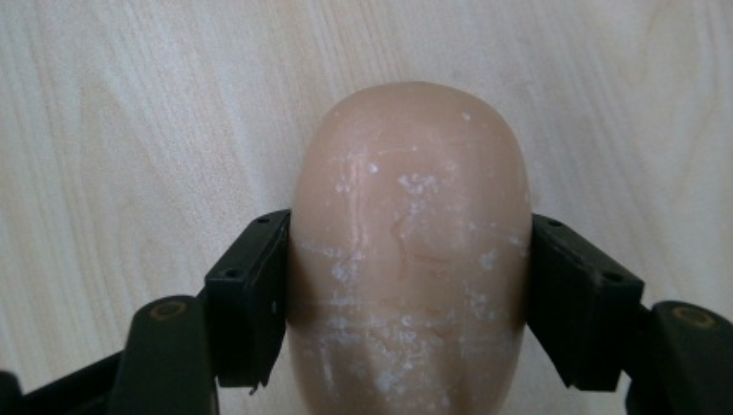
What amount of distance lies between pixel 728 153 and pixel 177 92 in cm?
17.5

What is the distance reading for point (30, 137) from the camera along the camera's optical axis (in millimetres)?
113

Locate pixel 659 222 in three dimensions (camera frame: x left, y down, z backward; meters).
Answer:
(-0.095, 0.005, -0.120)

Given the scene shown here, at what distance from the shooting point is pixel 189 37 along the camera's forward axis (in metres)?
0.114

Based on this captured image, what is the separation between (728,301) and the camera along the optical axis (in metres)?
0.121

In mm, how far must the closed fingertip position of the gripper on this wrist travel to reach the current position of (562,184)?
56

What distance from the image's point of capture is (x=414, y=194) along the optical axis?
0.069 m

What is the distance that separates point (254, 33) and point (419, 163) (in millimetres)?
77

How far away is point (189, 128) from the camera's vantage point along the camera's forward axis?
0.377 ft

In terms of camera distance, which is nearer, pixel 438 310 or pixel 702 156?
pixel 438 310

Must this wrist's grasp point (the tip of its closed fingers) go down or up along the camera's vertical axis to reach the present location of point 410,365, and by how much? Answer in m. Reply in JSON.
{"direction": "down", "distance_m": 0.022}

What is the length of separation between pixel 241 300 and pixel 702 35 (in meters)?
0.156

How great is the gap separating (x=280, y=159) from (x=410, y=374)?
74 mm

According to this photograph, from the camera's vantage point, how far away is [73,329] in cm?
11.6

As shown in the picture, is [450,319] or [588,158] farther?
[588,158]

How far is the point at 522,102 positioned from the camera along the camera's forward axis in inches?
4.65

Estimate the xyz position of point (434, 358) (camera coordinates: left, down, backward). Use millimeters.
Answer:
(-13, 28, -69)

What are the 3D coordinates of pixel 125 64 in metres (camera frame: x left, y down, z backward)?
(0.073, -0.043, -0.114)

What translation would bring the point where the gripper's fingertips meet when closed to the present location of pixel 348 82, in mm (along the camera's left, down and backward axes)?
(14, -45, -4)

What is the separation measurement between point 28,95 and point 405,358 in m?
0.133

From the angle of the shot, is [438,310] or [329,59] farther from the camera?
[329,59]

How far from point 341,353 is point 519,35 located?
0.108 m

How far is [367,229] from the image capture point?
0.229 feet

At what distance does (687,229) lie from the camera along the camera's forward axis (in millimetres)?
120

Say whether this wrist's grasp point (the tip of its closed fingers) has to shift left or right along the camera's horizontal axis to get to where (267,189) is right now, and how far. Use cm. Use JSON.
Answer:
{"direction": "left", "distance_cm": 3.9}
